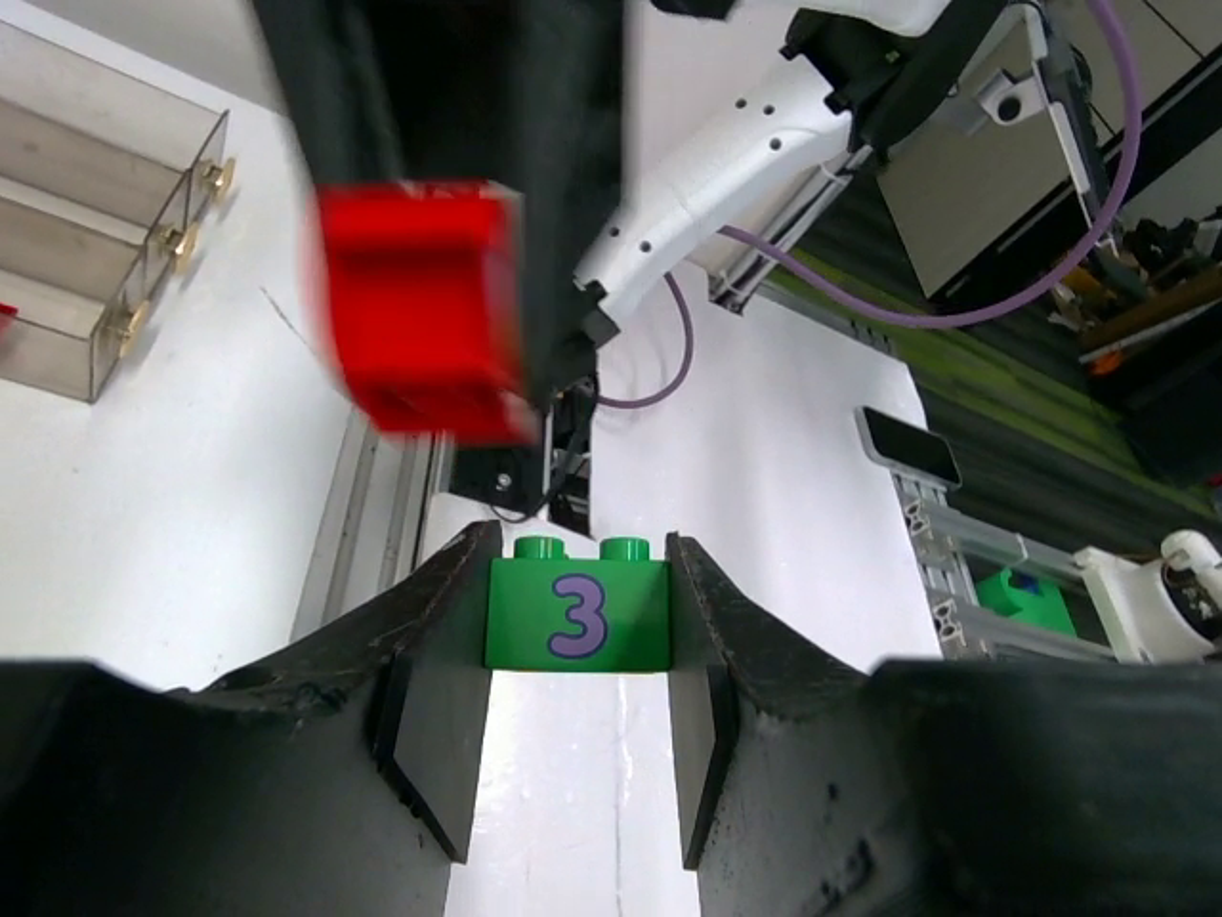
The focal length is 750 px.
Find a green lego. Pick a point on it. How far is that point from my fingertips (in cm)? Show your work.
Where the fingertips would meet: at (580, 549), depth ≈ 14.9 cm
Green lego: at (562, 616), depth ≈ 13.0 cm
Forward = object depth - fingertip depth = 13.0 - 14.9 = -1.9 cm
Right of the fingertips ≈ -0.2 cm
Down from the fingertips ≈ 0.9 cm
Distance = √(forward² + right² + down²) = √((-1.9)² + (-0.2)² + 0.9²) = 2.1 cm
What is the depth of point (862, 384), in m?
0.928
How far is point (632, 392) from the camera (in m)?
0.698
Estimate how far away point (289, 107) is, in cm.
14.7
